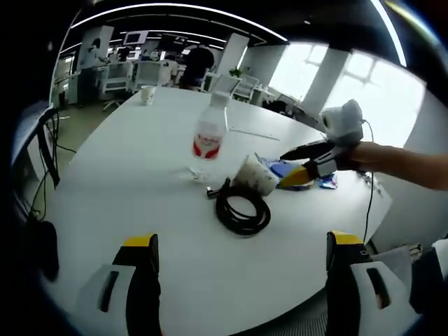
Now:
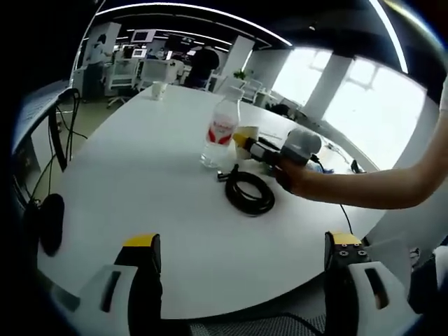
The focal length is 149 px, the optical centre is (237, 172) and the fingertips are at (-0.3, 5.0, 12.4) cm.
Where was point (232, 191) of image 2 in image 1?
[223, 210]
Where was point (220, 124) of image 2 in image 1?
[206, 137]
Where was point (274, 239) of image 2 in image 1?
[270, 259]
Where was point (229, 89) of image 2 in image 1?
[215, 96]
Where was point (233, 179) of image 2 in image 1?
[224, 196]
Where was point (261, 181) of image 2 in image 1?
[256, 194]
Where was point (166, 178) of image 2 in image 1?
[153, 198]
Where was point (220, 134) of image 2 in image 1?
[206, 148]
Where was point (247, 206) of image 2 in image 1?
[239, 227]
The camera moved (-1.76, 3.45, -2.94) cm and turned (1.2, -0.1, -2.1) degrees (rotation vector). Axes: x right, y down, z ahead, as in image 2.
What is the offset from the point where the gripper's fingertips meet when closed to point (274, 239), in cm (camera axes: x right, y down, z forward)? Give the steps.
Same point in image 1: (270, 259)
Lens distortion: too large to triangulate
Depth by eye ≈ 24.3 cm
Right of the camera ≈ 6.7 cm
Down from the camera ≈ 12.0 cm
From the fingertips = (right, down, depth) - fingertips = (6.7, 12.0, 24.3) - (-0.3, 5.0, 12.4) = (7.0, 7.0, 11.9) cm
Would closing now pinch that exact spot? no
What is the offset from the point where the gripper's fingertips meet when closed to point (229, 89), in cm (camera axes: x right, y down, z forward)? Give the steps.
Same point in image 1: (215, 96)
Lens distortion: too large to triangulate
Depth by eye ≈ 24.0 cm
Right of the camera ≈ -1.4 cm
Down from the camera ≈ -15.2 cm
From the fingertips = (right, down, depth) - fingertips = (-1.4, -15.2, 24.0) - (-0.3, 5.0, 12.4) = (-1.1, -20.2, 11.6) cm
Would closing now pinch that exact spot? no
